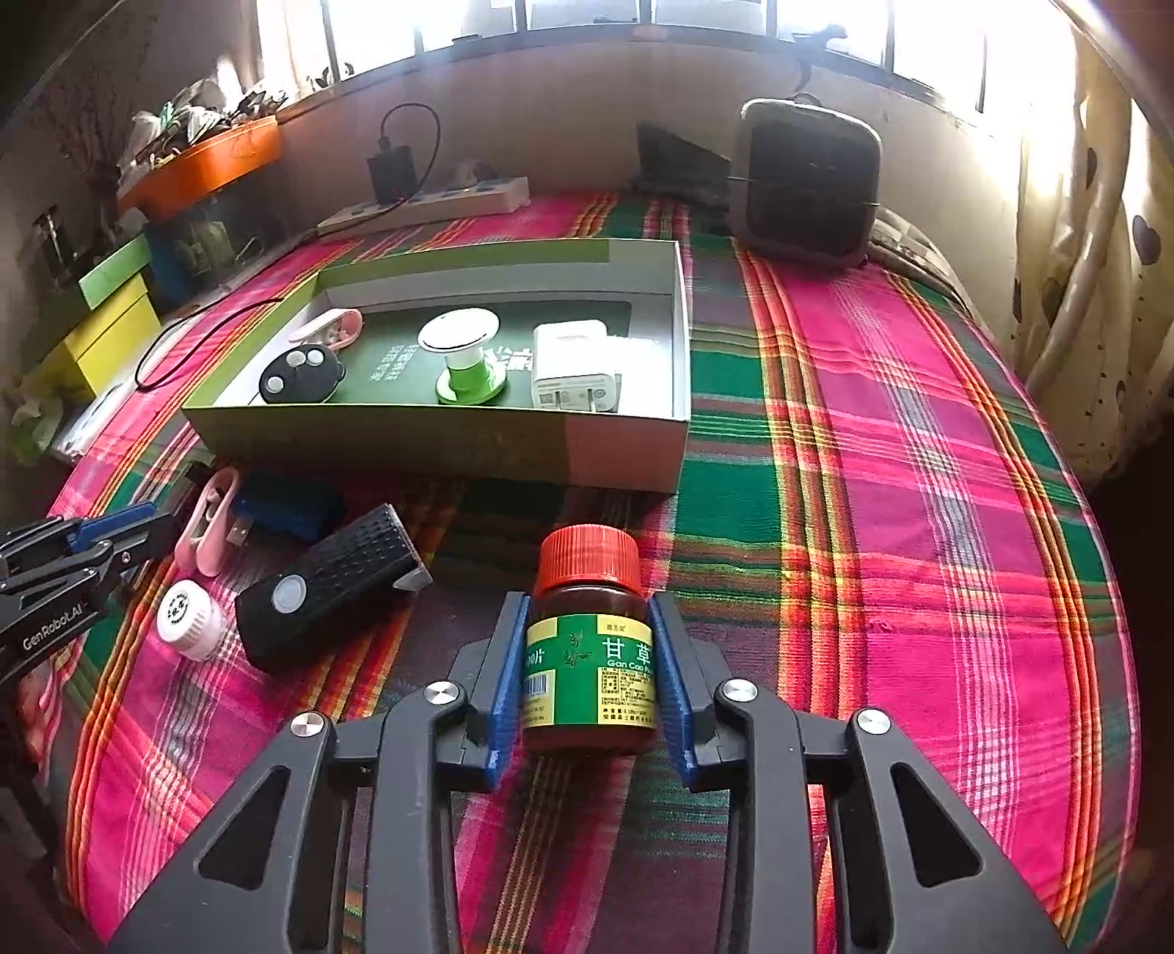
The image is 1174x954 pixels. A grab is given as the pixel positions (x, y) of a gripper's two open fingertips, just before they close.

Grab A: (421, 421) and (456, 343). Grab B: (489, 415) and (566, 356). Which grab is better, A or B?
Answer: A

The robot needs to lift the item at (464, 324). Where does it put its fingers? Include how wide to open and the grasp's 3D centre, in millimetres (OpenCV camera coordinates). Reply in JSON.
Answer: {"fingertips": [[410, 396], [530, 361]], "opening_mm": 56, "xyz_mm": [-50, -51, 190]}

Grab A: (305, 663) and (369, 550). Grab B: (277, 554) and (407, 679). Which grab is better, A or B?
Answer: B

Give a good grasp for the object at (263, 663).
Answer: [[256, 696], [432, 517]]

